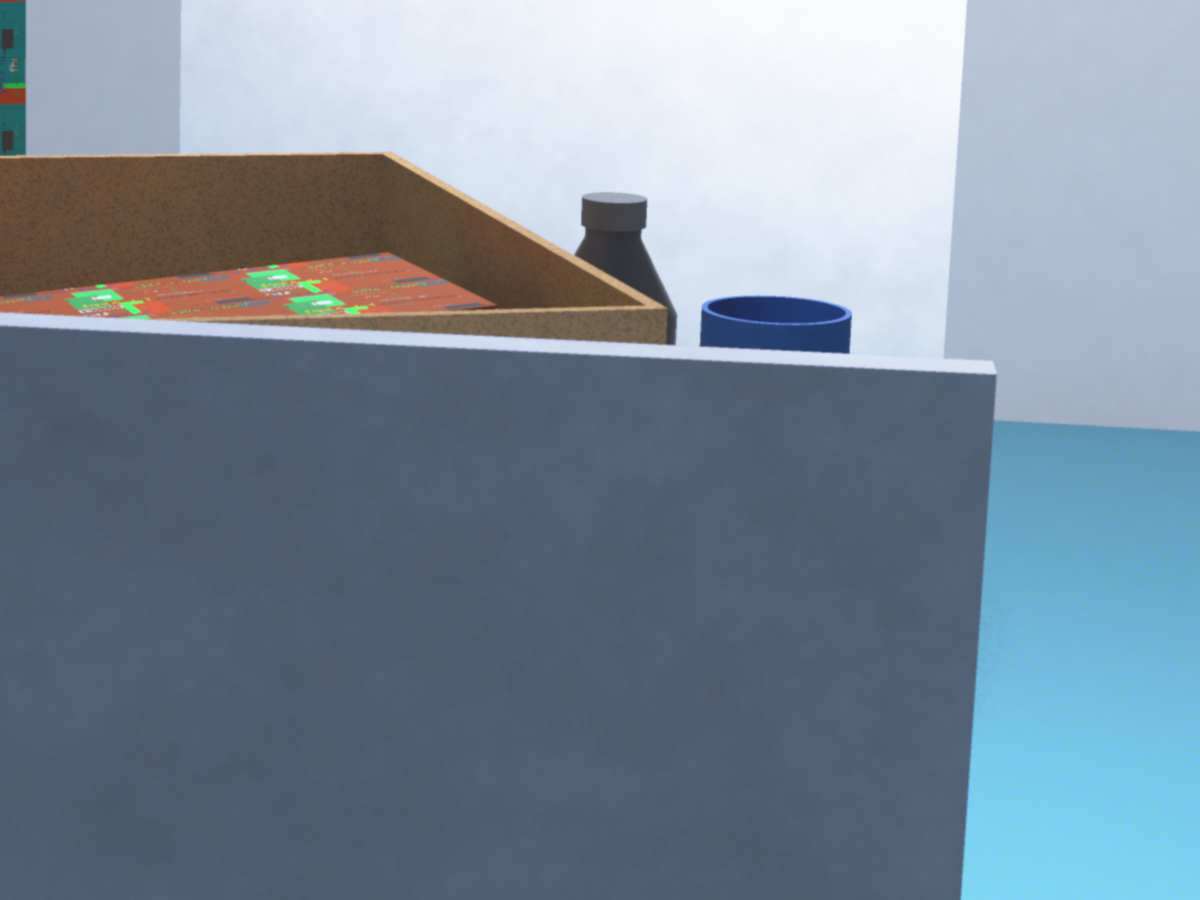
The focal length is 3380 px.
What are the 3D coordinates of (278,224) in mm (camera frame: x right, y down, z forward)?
(-158, -111, 1656)

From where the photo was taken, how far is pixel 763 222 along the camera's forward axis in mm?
3059

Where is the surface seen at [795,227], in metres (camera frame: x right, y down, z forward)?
(0.177, -0.201, 3.059)

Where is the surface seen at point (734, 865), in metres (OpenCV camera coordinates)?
(0.044, 0.135, 1.096)

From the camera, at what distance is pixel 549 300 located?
1424 mm

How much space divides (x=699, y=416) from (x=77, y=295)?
49.3 centimetres

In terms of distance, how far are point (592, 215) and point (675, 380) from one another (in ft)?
1.560

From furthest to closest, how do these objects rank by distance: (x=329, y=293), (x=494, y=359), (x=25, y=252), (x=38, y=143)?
(x=38, y=143), (x=25, y=252), (x=329, y=293), (x=494, y=359)

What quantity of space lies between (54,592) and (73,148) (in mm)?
4083

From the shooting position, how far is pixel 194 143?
3069 mm

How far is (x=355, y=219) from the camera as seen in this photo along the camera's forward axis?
1.668m

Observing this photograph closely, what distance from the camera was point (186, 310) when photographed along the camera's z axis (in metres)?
1.421

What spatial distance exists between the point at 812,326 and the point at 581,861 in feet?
2.142

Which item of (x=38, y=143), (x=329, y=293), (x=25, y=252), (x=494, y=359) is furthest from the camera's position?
(x=38, y=143)

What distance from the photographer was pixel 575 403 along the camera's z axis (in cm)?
106.3

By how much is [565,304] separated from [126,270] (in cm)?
31.8

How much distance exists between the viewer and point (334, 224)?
1666mm

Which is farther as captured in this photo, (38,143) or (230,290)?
(38,143)

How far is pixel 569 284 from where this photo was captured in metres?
1.398

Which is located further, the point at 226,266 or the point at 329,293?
the point at 226,266

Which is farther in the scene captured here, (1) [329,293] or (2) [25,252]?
(2) [25,252]

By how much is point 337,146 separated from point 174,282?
62.27 inches

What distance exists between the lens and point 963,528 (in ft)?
3.497
